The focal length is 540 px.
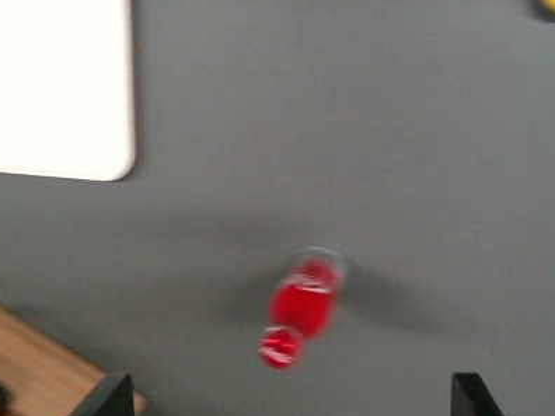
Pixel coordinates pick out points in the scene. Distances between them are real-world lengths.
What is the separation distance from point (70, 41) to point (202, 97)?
0.156 meters

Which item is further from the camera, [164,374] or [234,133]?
[164,374]

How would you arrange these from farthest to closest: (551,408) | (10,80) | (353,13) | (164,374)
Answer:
(164,374) → (10,80) → (551,408) → (353,13)

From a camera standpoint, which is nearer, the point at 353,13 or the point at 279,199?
the point at 353,13

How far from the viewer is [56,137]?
622 millimetres

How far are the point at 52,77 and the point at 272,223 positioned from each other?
0.947 ft

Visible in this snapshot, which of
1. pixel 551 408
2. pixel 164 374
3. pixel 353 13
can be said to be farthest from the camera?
pixel 164 374

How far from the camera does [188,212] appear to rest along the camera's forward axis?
609 millimetres

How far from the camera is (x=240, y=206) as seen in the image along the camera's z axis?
0.594m

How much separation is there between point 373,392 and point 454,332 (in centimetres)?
11.9

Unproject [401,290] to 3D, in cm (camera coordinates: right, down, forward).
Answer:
(13.4, 8.9, 57.6)

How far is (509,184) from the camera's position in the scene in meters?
0.523

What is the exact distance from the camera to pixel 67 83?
60.3cm

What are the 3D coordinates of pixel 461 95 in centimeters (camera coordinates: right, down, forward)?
(18.0, -11.0, 51.4)

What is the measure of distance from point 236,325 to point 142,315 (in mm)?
115

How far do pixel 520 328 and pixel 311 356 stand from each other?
0.231m

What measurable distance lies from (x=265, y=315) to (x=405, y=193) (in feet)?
0.694

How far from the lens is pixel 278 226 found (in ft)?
1.934

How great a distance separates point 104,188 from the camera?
625mm

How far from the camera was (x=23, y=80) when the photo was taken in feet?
2.016

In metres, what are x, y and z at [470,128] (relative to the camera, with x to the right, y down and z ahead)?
(0.191, -0.079, 0.519)

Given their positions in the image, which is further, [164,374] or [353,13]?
[164,374]

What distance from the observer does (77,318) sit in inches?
26.64
